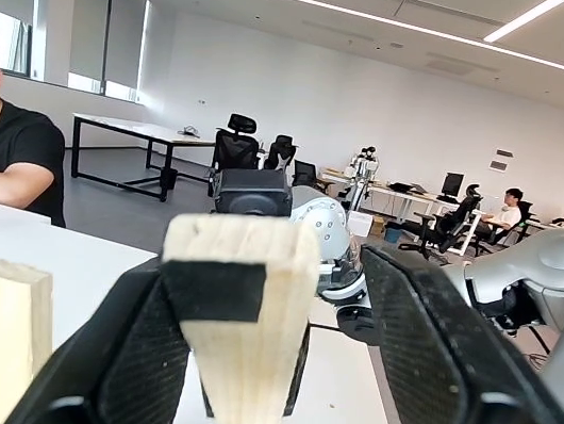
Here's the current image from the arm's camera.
* **range to pixel column 1, row 282 (cm):** 15.9
* **line length pixel column 308, row 276 to pixel column 1, row 282 (cm):** 17.4
* **pixel column 349, row 302 distance from lens (cm):** 35.6
